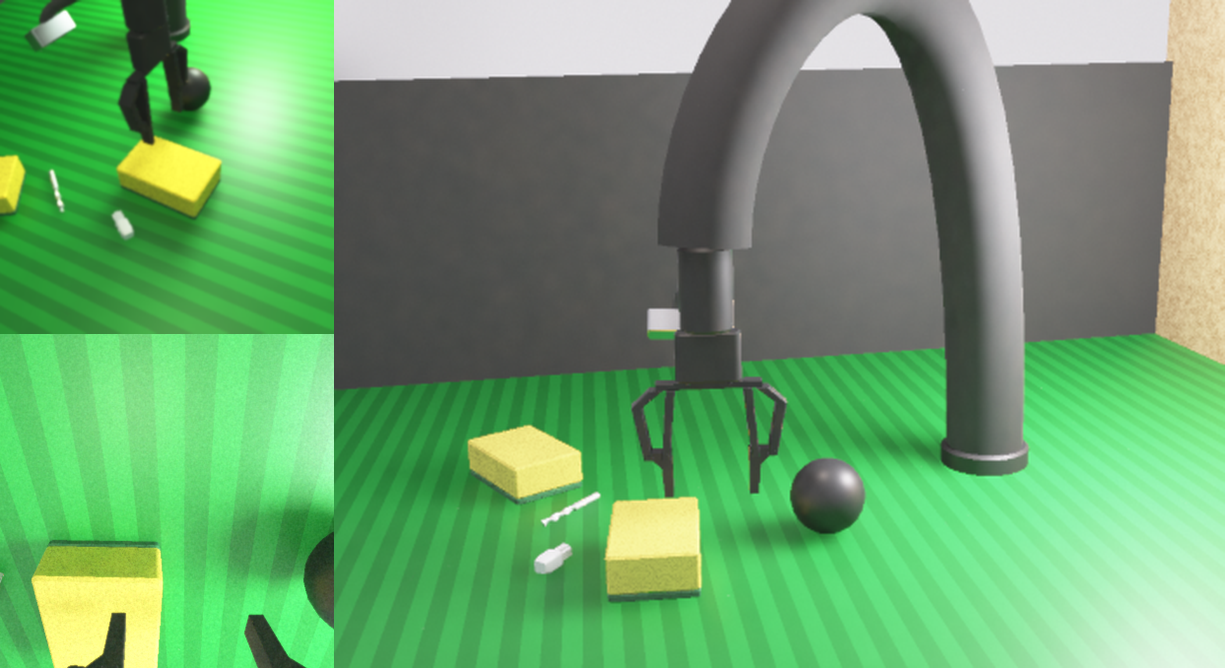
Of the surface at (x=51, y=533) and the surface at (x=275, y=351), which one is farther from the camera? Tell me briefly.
Looks like the surface at (x=51, y=533).

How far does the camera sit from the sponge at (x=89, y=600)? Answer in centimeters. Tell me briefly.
Around 15.5 centimetres.

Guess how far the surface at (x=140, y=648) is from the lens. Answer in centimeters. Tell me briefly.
Somewhere near 17.7 centimetres.

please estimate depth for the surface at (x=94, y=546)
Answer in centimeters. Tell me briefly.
It's roughly 17.8 centimetres from the lens.

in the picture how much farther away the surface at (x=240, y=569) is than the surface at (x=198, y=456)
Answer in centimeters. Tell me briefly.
The surface at (x=240, y=569) sits 3.8 centimetres further back.

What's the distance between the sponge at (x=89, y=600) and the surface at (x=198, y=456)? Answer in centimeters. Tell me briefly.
10.1 centimetres

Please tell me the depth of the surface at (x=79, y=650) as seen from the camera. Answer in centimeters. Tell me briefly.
About 17.5 centimetres.

